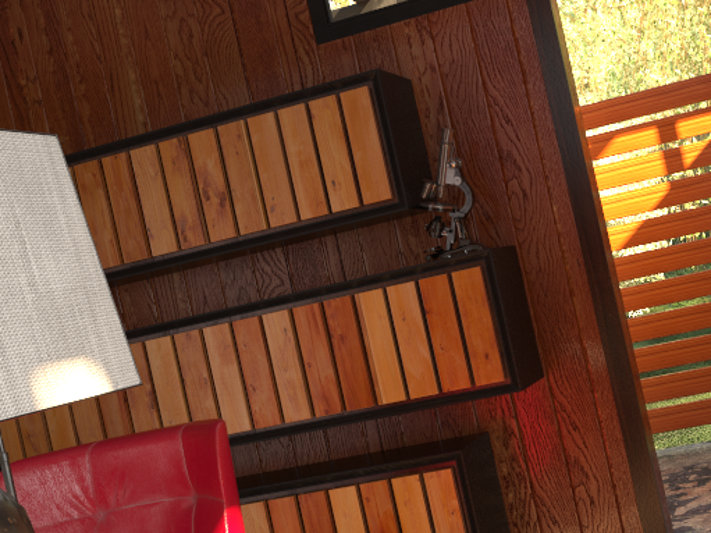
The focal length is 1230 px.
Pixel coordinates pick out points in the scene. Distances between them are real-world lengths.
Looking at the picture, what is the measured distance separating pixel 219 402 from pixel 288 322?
319 mm

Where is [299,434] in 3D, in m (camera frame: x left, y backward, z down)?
(0.17, -3.80, 0.52)

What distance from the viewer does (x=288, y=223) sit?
344 centimetres

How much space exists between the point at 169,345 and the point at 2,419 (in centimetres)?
249

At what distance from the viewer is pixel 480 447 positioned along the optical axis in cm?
348

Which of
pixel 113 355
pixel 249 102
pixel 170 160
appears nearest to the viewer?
pixel 113 355

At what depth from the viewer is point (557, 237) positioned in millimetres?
3497

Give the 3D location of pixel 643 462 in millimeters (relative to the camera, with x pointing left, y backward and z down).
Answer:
(-813, -3430, 555)

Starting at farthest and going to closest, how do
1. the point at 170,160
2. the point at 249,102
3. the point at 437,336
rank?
the point at 249,102 > the point at 170,160 > the point at 437,336

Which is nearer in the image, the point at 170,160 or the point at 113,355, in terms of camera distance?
the point at 113,355

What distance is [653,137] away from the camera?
21.5 ft

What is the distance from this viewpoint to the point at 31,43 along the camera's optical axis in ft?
13.3

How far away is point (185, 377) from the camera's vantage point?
356 cm

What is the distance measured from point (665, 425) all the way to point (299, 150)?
3852 mm

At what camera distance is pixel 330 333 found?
11.2ft

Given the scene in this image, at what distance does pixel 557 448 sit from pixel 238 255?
1106 millimetres

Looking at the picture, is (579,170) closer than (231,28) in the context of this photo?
Yes

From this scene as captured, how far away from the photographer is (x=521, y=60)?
3.51m

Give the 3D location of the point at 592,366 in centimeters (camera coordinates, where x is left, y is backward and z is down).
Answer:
(-67, -348, 29)

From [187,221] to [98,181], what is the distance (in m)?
0.31

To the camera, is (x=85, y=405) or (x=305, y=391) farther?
(x=85, y=405)

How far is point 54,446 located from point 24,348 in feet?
8.76

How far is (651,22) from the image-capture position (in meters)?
11.5
